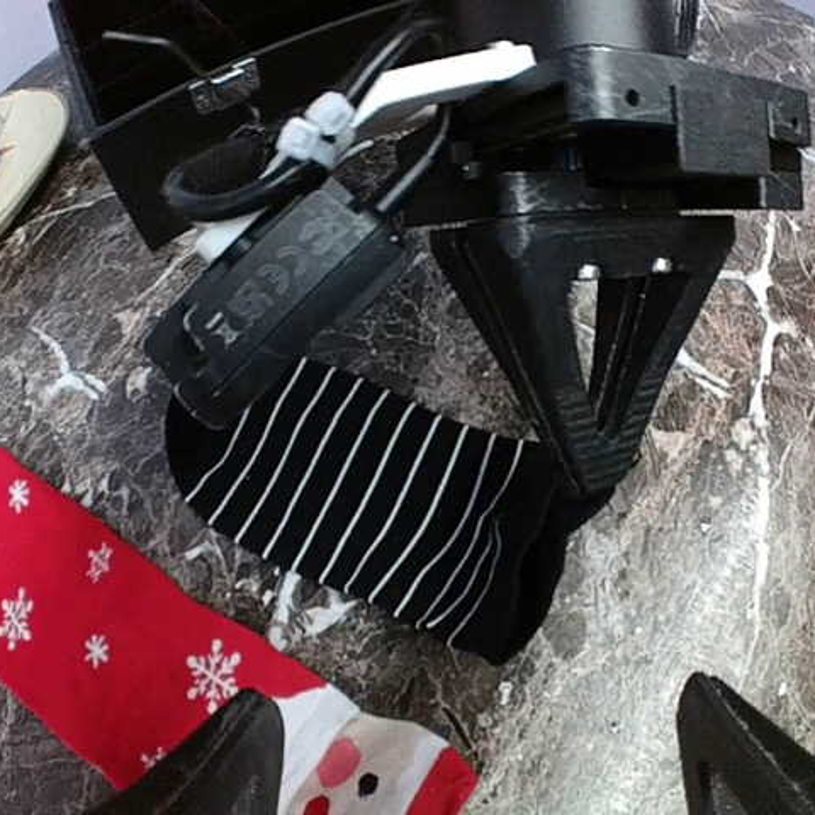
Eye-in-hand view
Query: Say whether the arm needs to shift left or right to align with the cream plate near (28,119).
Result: left
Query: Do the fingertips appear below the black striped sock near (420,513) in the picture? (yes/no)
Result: yes
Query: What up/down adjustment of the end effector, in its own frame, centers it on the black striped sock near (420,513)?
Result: down 0.031 m
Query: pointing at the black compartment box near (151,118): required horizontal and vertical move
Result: left 0.135 m, up 0.115 m
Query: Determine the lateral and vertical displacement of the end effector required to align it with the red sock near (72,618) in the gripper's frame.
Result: left 0.149 m, down 0.057 m
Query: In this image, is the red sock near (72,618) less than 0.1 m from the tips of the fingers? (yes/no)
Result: no
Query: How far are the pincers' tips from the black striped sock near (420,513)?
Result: about 0.114 m
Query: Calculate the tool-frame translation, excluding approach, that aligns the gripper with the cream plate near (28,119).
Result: left 0.307 m, up 0.151 m
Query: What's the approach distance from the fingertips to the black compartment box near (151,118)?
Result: about 0.170 m
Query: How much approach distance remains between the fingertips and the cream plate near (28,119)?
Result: about 0.283 m
